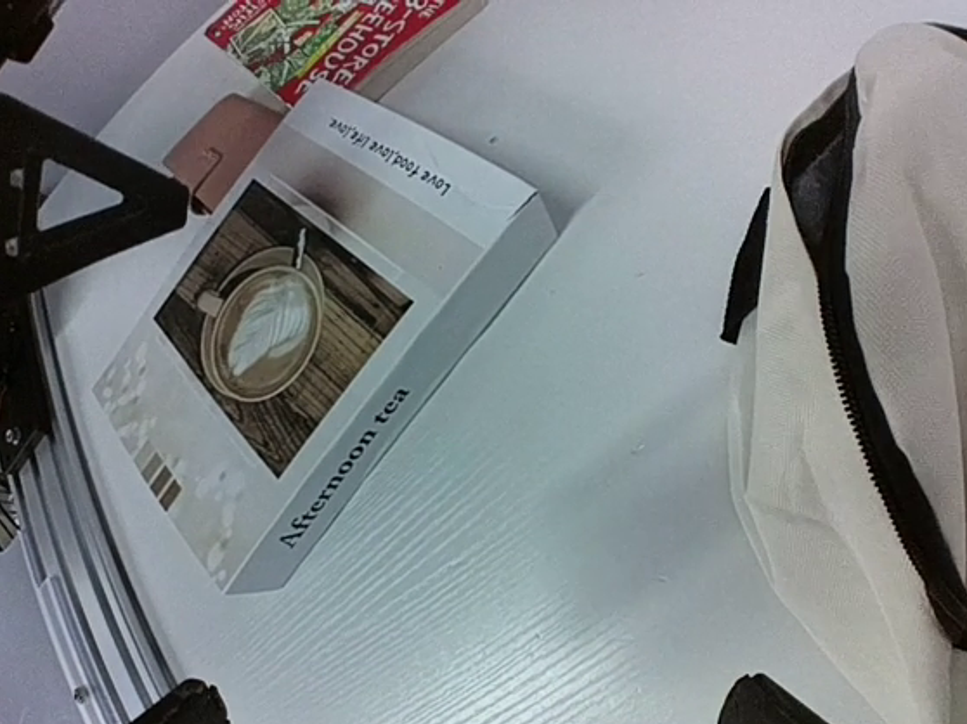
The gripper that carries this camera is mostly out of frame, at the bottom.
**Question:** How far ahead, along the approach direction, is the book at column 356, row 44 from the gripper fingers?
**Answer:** 32.3 centimeters.

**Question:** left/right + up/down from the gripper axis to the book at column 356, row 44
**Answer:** Left: 7.8 centimeters, then up: 15.4 centimeters.

